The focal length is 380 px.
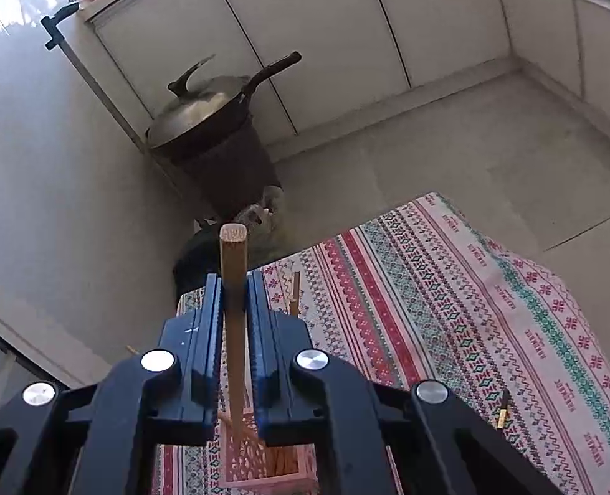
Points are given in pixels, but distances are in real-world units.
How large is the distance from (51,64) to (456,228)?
92.2 centimetres

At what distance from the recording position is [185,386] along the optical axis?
0.079m

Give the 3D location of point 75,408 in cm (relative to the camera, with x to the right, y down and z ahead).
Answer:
(-4.8, 3.7, 6.8)

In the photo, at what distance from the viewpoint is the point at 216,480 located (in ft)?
1.242

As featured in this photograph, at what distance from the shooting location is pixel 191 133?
83.3 centimetres

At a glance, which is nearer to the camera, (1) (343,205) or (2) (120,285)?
(2) (120,285)

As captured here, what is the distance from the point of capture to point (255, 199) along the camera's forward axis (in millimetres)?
1062

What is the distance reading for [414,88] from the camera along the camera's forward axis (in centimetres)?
111.9

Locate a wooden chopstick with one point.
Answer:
[233,279]

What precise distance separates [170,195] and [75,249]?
0.465m

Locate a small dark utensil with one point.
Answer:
(504, 410)

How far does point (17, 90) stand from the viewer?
1.889 ft

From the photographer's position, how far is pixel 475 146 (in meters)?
0.969

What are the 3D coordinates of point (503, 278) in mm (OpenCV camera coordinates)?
(242, 44, 421)

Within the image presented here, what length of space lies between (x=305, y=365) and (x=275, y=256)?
2.801 ft

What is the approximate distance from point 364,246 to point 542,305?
0.860 feet

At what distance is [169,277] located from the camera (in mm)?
988

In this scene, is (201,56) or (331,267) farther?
(201,56)

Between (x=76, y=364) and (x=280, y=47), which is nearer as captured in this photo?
(x=76, y=364)
